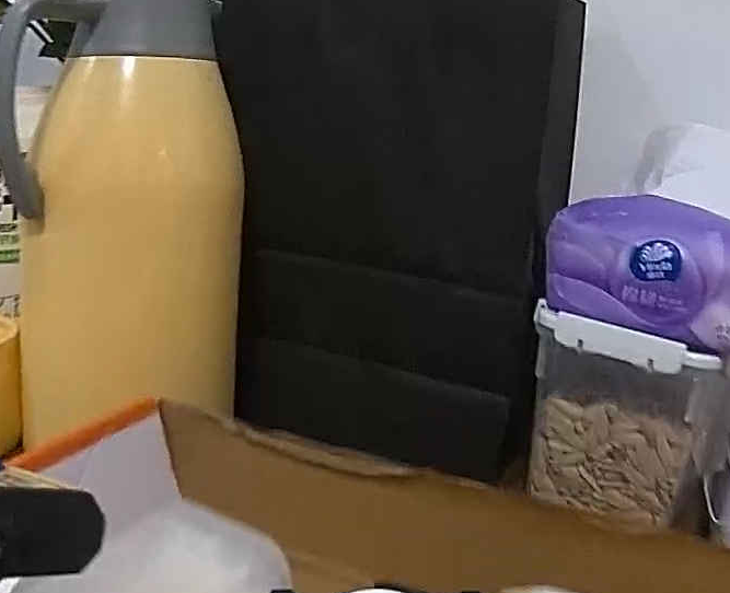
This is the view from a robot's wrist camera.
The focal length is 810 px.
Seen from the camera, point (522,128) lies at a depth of 469 millimeters.
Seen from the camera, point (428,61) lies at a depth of 494 millimeters.
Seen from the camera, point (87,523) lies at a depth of 134 millimeters.
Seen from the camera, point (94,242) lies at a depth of 435 millimeters.
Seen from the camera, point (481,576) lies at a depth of 356 millimeters.
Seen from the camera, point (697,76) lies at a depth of 527 millimeters.
